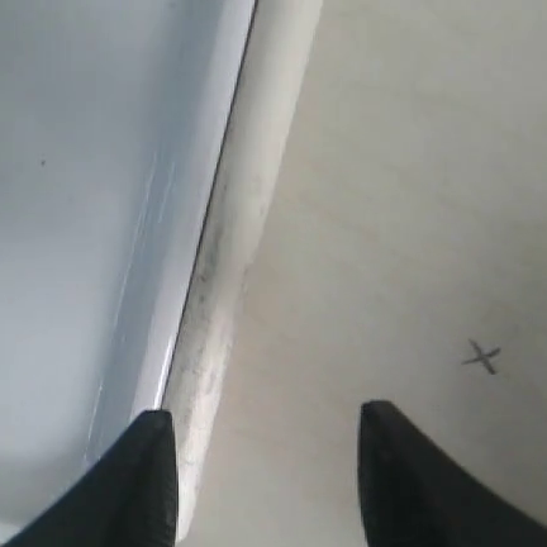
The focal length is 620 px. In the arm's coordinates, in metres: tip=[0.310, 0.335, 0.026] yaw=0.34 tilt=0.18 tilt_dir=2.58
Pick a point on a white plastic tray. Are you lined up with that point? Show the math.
White plastic tray: pixel (37, 139)
Where the gripper would land: (280, 366)
Error right in the picture ≈ -0.065 m
Error up in the picture ≈ 0.059 m
Picture right, in the arm's axes = (cos(yaw), sin(yaw)) = (cos(0.34), sin(0.34)) = (0.943, 0.333)
Picture up, in the arm's axes = (-sin(yaw), cos(yaw)) = (-0.333, 0.943)
Move = error right × picture right + error up × picture up = -0.065 × (0.943, 0.333) + 0.059 × (-0.333, 0.943) = (-0.081, 0.034) m
Target = tip + move = (0.310, 0.335) + (-0.081, 0.034) = (0.229, 0.369) m
Length of the move = √((-0.081)² + 0.034²) = 0.088 m
Lined up (within 0.02 m)? 0.088 ≥ 0.02, so no
